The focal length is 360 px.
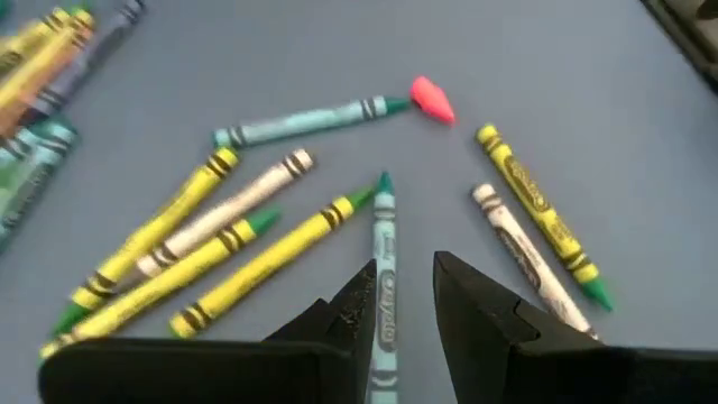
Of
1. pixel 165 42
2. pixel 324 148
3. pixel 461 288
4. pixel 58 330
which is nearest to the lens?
pixel 461 288

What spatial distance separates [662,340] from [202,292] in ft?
0.577

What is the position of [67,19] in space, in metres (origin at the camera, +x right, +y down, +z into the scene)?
(-0.148, -0.094, 0.181)

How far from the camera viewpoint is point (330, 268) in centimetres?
14.2

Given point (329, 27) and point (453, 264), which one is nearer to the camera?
point (453, 264)

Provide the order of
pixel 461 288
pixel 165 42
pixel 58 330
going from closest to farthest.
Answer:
pixel 461 288
pixel 58 330
pixel 165 42

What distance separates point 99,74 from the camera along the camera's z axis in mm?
175

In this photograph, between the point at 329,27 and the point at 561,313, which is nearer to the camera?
the point at 561,313

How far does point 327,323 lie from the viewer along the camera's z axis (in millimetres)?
62

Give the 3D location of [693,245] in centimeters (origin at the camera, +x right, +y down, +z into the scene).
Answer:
(14.4, 1.7, 15.6)

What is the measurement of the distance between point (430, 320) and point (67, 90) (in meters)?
0.190

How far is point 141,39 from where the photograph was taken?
0.609ft

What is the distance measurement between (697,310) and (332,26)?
21.2 cm

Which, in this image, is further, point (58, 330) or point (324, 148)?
point (324, 148)

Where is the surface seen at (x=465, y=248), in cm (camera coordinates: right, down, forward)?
(4.2, 1.8, 14.8)

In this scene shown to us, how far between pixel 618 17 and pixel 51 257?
1.031ft

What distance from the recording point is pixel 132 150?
159 millimetres

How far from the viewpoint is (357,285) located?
0.079m

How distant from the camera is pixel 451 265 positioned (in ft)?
0.308

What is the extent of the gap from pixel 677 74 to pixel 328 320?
0.244 m

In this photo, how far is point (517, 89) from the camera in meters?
0.187

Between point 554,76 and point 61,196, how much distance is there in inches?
9.44

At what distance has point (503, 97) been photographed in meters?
0.184
